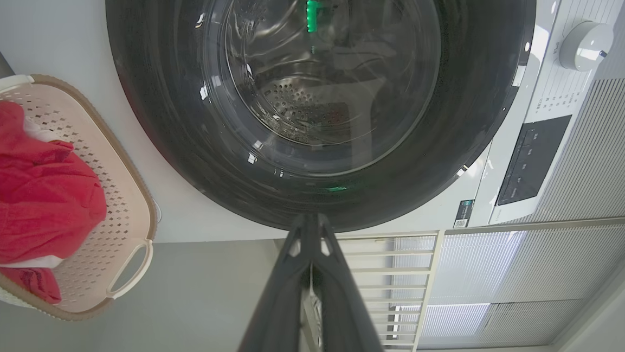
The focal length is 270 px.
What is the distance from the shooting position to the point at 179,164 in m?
0.40

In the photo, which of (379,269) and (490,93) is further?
(379,269)

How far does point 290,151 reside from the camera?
0.45 meters

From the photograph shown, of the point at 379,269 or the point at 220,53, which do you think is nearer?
the point at 220,53

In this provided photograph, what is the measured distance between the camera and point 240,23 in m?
0.36

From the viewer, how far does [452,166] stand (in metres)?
0.37

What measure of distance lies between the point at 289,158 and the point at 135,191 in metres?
0.29

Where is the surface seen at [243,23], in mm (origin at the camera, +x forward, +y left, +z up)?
(365, 92, 203)

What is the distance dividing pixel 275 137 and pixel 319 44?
5.90 inches

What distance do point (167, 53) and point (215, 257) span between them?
80.8cm

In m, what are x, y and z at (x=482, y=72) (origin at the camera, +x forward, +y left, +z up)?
(0.315, -0.200, 0.122)

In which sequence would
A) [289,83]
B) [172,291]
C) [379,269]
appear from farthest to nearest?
[379,269], [172,291], [289,83]

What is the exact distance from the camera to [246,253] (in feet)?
4.17

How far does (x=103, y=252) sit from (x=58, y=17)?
1.160ft

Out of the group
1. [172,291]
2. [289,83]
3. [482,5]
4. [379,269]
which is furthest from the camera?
[379,269]

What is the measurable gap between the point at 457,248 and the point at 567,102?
63.79 inches

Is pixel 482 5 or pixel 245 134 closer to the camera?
pixel 482 5

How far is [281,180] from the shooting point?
425mm

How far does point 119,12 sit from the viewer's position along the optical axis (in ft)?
0.99

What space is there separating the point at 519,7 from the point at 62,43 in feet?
1.83

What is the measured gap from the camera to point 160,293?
26.20 inches

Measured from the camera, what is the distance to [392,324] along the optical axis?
2363mm

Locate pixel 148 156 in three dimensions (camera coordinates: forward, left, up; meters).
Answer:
(0.444, 0.276, 0.032)
